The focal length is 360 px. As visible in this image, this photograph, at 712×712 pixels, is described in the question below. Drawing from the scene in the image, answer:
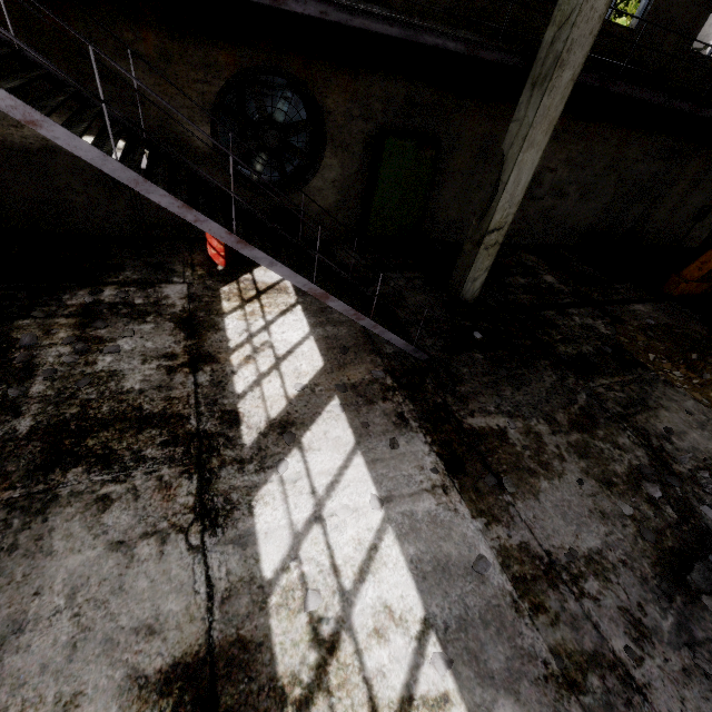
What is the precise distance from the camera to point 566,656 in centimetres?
310

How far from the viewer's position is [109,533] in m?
3.20

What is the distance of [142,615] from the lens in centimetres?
282

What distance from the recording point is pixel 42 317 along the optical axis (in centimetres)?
506

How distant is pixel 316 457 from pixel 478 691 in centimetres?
245

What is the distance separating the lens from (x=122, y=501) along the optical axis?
3428mm

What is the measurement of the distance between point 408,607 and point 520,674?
1.00 m

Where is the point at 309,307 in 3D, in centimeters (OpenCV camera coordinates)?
(-83, -87, 643)

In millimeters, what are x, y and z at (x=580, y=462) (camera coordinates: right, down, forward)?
(3018, 1430, 4793)

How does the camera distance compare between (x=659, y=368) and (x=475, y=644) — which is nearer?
(x=475, y=644)

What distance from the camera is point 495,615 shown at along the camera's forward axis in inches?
128

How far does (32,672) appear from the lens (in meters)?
2.48

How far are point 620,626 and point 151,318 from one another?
6774 millimetres

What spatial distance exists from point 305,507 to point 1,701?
2.37 m

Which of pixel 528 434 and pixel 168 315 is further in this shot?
pixel 168 315

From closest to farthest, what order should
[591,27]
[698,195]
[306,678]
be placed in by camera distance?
1. [306,678]
2. [591,27]
3. [698,195]

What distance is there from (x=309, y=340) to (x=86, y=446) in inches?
123

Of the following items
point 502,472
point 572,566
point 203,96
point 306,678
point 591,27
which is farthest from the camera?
point 203,96

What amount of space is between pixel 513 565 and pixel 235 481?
2.99 meters

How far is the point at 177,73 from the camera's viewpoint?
5898 mm

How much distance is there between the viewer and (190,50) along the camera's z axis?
5770mm

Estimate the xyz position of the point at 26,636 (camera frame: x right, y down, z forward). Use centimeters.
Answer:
(-242, 206, 261)
